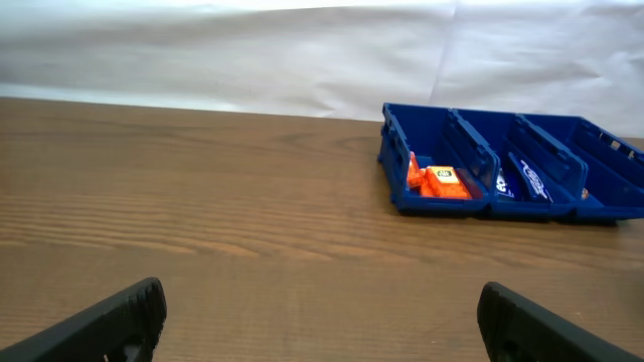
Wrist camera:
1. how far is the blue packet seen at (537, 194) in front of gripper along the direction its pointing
About 11in.
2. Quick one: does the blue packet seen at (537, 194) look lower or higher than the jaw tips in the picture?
Higher.
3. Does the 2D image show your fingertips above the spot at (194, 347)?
Yes.
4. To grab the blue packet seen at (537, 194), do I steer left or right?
Right.
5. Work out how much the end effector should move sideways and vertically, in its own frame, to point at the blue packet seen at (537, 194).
Right by 9in; down by 4in.
